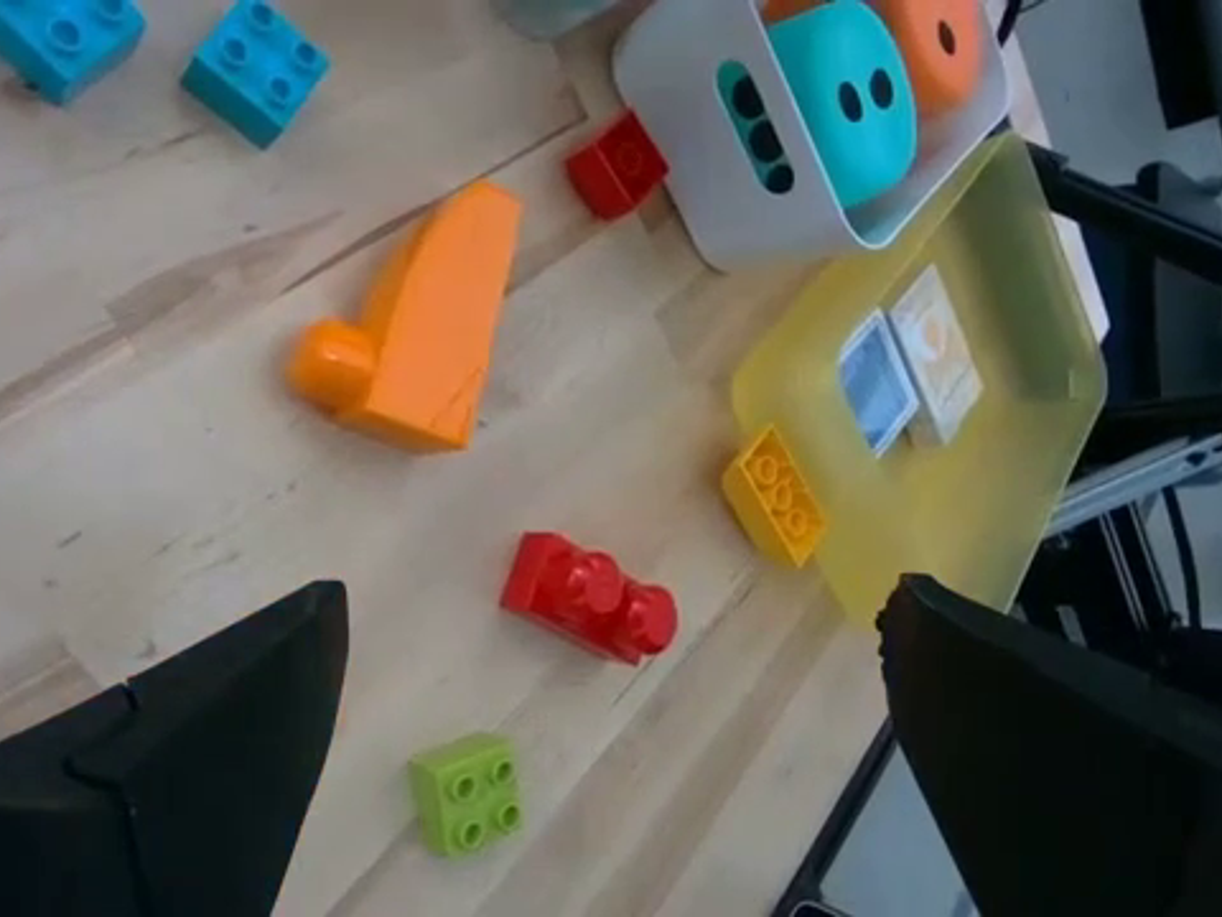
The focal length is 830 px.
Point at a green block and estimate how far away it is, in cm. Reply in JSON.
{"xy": [472, 790], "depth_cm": 28.1}
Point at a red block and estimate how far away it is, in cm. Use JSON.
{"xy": [586, 592], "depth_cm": 29.8}
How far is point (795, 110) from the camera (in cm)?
31.2
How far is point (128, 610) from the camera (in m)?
0.241
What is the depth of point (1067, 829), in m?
0.071
